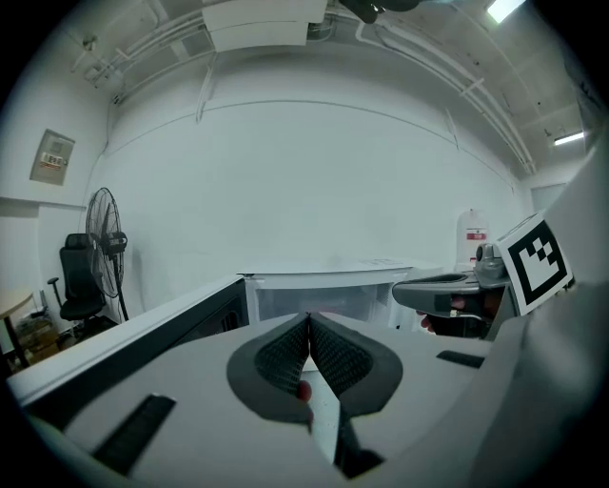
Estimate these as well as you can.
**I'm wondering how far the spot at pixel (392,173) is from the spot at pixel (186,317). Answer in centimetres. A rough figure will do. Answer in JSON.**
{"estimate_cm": 126}

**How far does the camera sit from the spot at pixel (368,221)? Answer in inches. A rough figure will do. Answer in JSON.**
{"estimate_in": 36}

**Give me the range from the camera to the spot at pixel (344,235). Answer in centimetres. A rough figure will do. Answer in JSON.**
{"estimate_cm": 91}

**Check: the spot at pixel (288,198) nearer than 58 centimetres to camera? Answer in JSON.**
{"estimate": false}

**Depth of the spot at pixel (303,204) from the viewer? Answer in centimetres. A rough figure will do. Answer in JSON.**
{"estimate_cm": 88}

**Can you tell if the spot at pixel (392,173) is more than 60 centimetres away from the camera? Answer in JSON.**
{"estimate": true}

